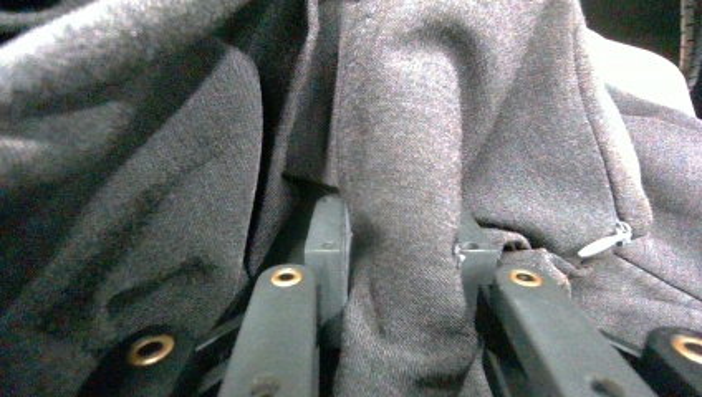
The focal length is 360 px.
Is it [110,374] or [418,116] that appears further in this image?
[418,116]

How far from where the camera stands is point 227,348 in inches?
2.57

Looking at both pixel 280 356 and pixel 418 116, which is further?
pixel 418 116

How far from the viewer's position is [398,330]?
0.246 ft

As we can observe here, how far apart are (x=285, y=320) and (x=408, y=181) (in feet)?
0.120

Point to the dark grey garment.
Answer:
(398, 166)

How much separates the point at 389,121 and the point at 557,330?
49 mm

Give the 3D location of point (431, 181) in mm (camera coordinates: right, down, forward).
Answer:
(17, -4, 75)

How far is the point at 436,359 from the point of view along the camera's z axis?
0.073 metres

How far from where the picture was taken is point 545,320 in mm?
61

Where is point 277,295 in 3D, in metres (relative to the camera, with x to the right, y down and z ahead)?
(-0.014, 0.018, 0.067)

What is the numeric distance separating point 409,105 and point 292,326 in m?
0.049

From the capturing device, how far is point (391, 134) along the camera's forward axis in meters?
0.076

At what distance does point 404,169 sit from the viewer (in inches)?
2.98

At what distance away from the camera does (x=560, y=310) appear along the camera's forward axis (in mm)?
63

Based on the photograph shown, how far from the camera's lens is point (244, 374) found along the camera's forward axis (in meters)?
0.050

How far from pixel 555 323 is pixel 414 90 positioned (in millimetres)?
51
